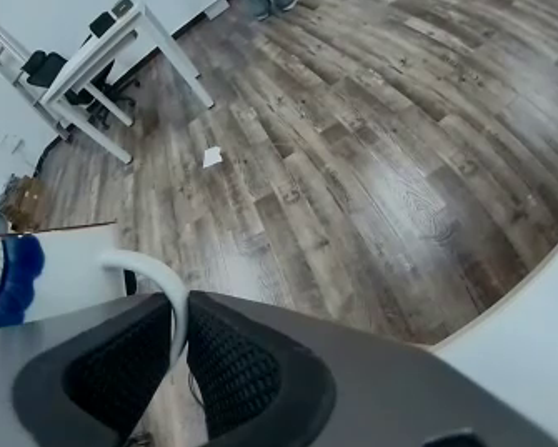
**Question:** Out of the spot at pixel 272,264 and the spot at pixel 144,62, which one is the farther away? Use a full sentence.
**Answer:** Looking at the spot at pixel 272,264 and the spot at pixel 144,62, the one further back is the spot at pixel 144,62.

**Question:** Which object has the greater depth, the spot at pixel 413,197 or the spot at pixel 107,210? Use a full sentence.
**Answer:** Of the spot at pixel 413,197 and the spot at pixel 107,210, the more remote from the camera is the spot at pixel 107,210.

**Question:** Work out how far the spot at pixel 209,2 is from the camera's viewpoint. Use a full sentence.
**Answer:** The spot at pixel 209,2 has a depth from the camera of 6.9 feet.

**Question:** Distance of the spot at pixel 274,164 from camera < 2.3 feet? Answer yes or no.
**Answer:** no

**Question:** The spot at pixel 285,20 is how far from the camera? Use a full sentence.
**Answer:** Judging by eye, the spot at pixel 285,20 is 5.3 feet from the camera.

